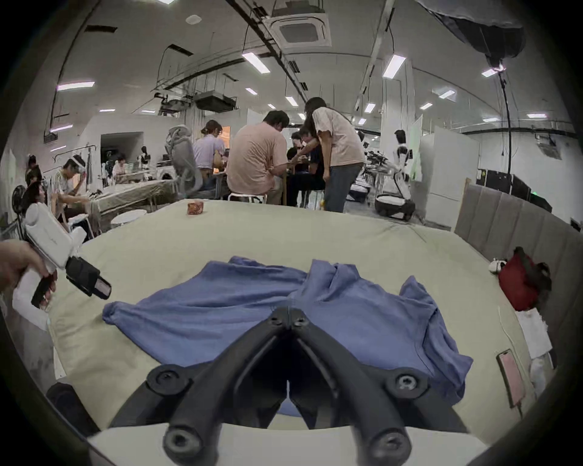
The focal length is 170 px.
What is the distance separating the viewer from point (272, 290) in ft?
1.193

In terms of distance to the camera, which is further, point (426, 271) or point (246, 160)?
point (246, 160)

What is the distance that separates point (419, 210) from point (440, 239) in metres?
2.511

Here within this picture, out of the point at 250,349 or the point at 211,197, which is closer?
the point at 250,349

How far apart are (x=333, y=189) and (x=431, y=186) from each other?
2164 mm

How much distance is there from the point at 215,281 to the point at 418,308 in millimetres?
464

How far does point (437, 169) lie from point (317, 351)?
10.881 feet

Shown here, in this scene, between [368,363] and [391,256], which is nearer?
[368,363]

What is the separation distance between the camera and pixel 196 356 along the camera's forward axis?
0.684 feet

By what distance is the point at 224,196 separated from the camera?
1855mm

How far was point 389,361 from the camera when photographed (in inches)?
7.86

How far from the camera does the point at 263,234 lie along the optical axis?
0.672m

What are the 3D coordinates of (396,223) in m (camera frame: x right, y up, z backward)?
(0.602, 0.057, -0.872)

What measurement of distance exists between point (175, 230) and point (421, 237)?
3.834 ft

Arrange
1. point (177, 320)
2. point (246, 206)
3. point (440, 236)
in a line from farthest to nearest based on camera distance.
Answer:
point (246, 206)
point (440, 236)
point (177, 320)

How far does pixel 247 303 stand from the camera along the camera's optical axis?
33.5 centimetres

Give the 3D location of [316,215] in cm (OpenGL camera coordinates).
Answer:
(13.5, 10.0, -93.5)

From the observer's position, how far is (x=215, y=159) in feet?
5.528

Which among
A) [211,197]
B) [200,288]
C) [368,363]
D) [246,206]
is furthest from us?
[211,197]

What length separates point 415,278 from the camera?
42.0cm

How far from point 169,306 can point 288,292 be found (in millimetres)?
261

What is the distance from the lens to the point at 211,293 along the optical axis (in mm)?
345

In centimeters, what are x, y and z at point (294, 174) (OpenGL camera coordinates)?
(4.3, 71.4, -201.7)
